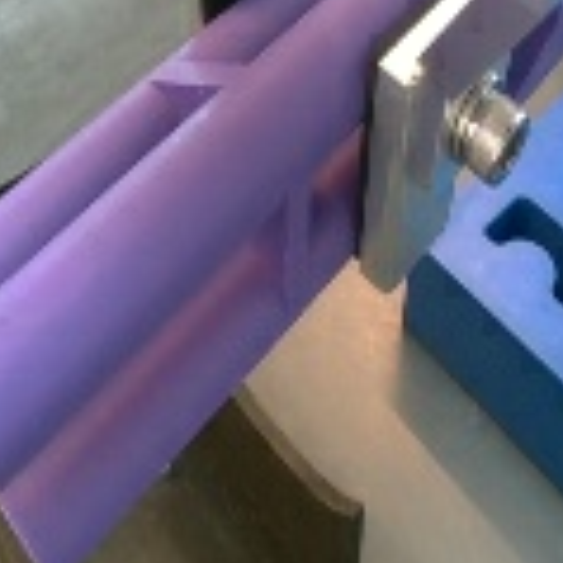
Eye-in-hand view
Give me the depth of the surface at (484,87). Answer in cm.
11.0 centimeters.
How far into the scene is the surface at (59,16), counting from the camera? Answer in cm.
Depth: 46.8 centimeters.
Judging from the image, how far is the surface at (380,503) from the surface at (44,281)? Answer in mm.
Close to 270 millimeters.
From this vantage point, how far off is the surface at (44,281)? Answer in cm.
Somewhere near 9.0 centimeters.
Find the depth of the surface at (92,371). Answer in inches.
The camera is 3.6 inches from the surface at (92,371).
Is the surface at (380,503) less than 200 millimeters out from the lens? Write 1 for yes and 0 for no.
0
